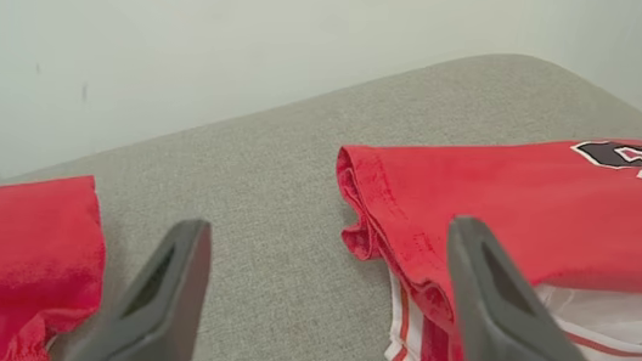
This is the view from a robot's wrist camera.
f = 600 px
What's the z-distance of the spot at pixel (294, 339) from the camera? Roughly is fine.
28 centimeters, roughly.

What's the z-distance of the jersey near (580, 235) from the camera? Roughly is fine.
23 centimeters, roughly.

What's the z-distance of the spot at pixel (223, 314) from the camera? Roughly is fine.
30 centimeters, roughly.

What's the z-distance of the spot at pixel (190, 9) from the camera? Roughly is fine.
59 centimeters, roughly.

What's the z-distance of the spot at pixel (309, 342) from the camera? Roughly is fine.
28 centimeters, roughly.

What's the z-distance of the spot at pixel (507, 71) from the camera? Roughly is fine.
51 centimeters, roughly.

